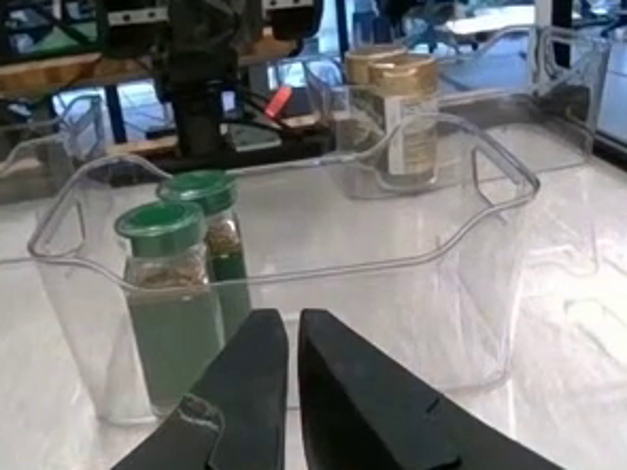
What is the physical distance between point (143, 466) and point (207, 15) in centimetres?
51.4

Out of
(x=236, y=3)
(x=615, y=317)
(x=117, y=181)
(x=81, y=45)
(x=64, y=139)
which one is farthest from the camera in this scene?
(x=81, y=45)

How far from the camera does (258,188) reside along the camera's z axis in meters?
0.670

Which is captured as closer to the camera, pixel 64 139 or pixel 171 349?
pixel 171 349

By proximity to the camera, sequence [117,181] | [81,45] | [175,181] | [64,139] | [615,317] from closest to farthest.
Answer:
[175,181]
[615,317]
[117,181]
[64,139]
[81,45]

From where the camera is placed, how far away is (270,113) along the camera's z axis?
0.747 metres

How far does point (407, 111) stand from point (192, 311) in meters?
0.335

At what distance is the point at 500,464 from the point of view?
0.063 meters

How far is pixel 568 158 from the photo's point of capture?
25.59 inches

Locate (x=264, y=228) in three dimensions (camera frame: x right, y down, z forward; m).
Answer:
(-0.042, -0.006, 0.582)

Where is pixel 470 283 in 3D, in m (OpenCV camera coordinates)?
(0.074, 0.023, 0.342)

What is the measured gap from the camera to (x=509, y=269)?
34.2 cm

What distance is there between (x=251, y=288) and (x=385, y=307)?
0.066 meters

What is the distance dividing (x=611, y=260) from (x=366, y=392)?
1.438ft

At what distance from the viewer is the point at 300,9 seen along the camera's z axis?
1.919 feet

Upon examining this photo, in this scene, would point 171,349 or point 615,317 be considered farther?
point 615,317

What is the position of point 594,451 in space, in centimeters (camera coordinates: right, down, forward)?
(12.3, 9.6, 32.1)

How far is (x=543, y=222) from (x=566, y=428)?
0.767 ft

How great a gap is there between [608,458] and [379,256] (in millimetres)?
229

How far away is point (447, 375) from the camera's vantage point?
36.9 centimetres

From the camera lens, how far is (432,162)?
2.039 ft

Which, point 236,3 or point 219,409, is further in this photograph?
point 236,3

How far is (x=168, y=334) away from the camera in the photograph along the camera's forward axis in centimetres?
33.6
